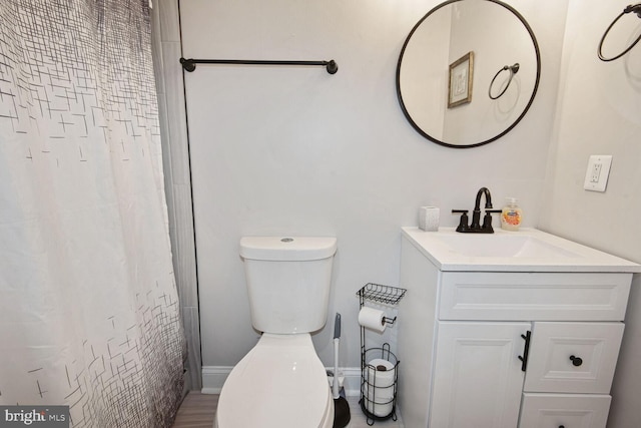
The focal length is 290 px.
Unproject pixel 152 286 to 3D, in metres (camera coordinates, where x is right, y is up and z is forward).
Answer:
(-0.64, -0.28, 1.11)

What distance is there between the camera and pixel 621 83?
37.6 inches

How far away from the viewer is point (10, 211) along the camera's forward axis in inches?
23.4

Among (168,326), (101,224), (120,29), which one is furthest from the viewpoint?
(168,326)

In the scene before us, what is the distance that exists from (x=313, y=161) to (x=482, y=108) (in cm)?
76

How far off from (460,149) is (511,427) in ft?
3.43

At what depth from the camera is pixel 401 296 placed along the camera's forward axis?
1295 mm

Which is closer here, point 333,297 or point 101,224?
point 101,224

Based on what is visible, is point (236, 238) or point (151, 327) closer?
point (151, 327)

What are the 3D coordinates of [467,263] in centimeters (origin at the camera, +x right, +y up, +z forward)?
(44, -15, 87)

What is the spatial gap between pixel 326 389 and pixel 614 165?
1205mm

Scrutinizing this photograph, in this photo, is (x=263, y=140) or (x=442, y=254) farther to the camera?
(x=263, y=140)

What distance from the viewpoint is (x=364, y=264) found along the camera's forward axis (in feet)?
4.58

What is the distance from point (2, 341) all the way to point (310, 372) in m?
0.80

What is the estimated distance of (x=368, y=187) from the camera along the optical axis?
1.33m

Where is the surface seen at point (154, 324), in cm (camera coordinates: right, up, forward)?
(-64, -43, 113)

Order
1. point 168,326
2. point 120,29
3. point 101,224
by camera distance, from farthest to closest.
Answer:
point 168,326, point 120,29, point 101,224

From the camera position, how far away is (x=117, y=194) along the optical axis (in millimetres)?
907

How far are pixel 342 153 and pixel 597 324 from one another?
105cm

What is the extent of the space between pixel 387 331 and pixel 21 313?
4.31ft

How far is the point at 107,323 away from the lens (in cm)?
86

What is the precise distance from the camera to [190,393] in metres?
1.50

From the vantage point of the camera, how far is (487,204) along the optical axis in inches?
48.7
